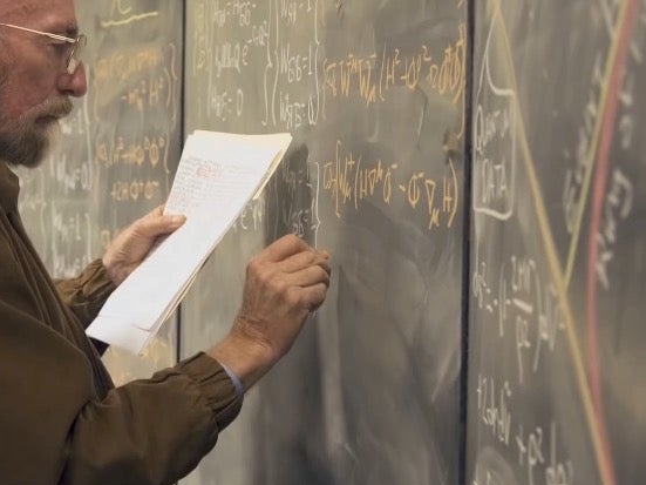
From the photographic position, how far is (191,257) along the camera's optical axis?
5.84 feet

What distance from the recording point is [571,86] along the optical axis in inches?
51.7

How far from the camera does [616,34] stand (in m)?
1.22

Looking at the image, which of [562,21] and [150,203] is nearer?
[562,21]

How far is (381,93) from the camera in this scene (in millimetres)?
1778

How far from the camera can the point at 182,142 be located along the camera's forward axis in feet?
8.08

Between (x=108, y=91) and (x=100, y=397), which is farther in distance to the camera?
(x=108, y=91)

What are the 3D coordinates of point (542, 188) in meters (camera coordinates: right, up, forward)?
(0.23, 0.06, 1.38)

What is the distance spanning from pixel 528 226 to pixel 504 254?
76 millimetres

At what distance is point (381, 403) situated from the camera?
5.91 feet

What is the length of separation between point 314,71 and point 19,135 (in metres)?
0.49

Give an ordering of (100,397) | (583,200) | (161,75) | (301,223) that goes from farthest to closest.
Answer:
(161,75) > (301,223) > (100,397) > (583,200)

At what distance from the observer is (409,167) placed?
5.61ft

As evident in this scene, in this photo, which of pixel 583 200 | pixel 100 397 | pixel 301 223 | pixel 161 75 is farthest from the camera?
pixel 161 75

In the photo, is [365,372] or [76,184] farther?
[76,184]

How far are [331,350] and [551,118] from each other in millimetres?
693

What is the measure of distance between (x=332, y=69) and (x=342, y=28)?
66 millimetres

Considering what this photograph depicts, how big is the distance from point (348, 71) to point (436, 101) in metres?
0.25

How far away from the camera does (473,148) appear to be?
1572 mm

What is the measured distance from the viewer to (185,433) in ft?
4.89

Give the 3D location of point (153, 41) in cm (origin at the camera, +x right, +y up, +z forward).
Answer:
(-34, 41, 257)

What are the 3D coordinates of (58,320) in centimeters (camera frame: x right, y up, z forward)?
(-34, -10, 161)

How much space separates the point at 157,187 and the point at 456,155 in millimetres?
1052
